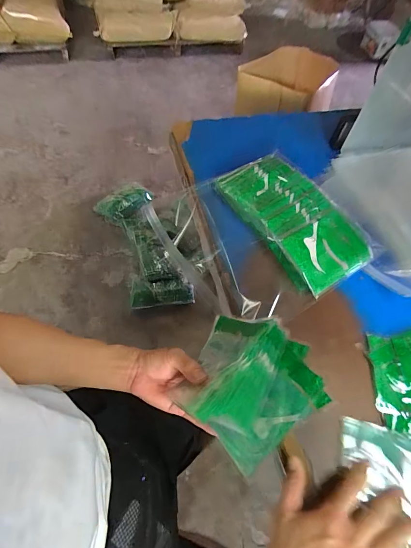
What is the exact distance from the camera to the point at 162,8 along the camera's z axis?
1809mm

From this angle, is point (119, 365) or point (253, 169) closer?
point (119, 365)

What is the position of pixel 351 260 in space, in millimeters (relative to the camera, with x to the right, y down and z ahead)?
(240, -22, 511)

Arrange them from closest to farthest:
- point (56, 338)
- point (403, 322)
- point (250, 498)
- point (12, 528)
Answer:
point (12, 528), point (56, 338), point (403, 322), point (250, 498)

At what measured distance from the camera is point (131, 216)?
1.45 metres

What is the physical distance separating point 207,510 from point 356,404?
0.76m

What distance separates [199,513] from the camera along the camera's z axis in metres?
0.91

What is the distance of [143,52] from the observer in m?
2.18

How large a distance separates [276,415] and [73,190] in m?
1.61

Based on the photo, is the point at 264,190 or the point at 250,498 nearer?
the point at 264,190

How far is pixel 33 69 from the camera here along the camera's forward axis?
2141mm

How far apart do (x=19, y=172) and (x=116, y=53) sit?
1221mm

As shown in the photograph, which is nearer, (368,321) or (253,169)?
(368,321)

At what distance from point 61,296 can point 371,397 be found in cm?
121.5

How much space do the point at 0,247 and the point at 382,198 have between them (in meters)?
1.57

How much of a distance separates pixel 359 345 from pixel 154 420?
0.35 metres

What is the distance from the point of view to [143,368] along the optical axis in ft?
1.37

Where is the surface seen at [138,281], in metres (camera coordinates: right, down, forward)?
(-0.270, 0.032, 1.239)

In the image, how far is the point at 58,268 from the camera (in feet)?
4.41

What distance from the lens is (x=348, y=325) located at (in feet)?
1.51

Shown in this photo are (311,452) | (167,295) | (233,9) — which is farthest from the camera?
(233,9)

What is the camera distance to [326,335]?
1.473 ft

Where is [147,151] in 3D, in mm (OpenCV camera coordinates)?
(-332, -698, 1765)
